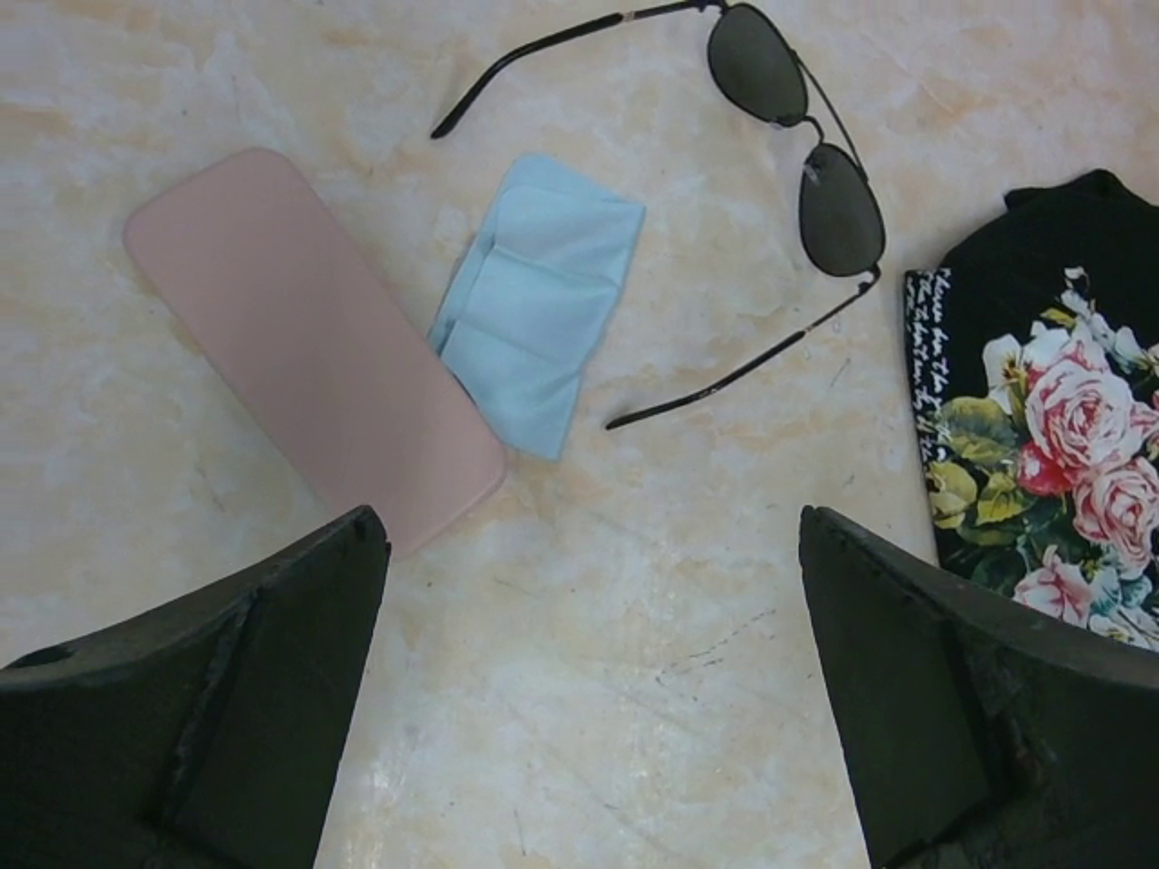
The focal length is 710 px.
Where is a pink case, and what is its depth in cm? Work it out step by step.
Pixel: (239, 245)
Edge pixels: (188, 178), (449, 523)
Size in the image = sqrt((449 - 188)^2 + (523 - 178)^2) = 433 px
Actual size: about 16.1 cm
Depth = focal length * actual size / size in the image = 710 * 16.1 / 433 = 26.4 cm
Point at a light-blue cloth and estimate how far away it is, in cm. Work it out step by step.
Pixel: (536, 288)
Edge pixels: (457, 274), (603, 329)
Size in the image = sqrt((603 - 457)^2 + (329 - 274)^2) = 156 px
Actual size: about 6.8 cm
Depth = focal length * actual size / size in the image = 710 * 6.8 / 156 = 30.9 cm
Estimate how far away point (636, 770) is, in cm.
31.7
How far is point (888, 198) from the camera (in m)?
0.382
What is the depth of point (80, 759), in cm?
6.2
